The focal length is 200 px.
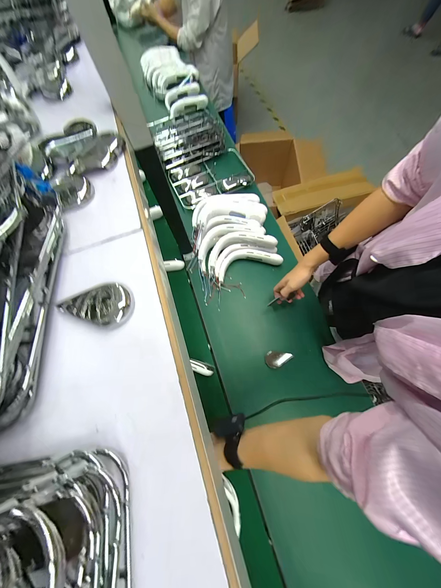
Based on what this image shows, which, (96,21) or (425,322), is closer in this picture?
(425,322)

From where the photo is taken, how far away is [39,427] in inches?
7.33

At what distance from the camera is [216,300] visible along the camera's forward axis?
0.68 metres

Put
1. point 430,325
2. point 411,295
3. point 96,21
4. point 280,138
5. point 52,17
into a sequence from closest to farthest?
point 430,325 < point 411,295 < point 96,21 < point 52,17 < point 280,138

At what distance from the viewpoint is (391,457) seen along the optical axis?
19.2cm

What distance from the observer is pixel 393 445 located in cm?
19.3

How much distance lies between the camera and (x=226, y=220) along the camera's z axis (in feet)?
2.25

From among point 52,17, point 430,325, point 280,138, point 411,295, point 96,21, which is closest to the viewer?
point 430,325

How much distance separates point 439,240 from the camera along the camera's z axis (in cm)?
20.0

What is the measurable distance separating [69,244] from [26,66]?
46.9 cm

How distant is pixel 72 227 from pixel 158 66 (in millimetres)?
1681

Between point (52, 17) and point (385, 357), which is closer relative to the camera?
point (385, 357)

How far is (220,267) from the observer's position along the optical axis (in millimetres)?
686

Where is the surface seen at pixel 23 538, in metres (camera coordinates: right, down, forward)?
(-0.099, 0.123, 0.100)

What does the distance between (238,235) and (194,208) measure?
0.901 feet

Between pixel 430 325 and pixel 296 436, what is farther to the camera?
pixel 296 436

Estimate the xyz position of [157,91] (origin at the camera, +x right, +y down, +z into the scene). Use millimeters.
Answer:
(-374, -1202, 1180)

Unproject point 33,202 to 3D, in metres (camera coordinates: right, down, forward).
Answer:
(-0.215, -0.106, 0.229)

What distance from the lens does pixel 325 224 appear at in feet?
4.27

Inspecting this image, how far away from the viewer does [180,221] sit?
1.892ft

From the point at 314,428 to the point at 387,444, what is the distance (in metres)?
0.14

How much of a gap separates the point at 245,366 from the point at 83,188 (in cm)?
56.3

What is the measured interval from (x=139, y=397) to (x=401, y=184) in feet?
1.65
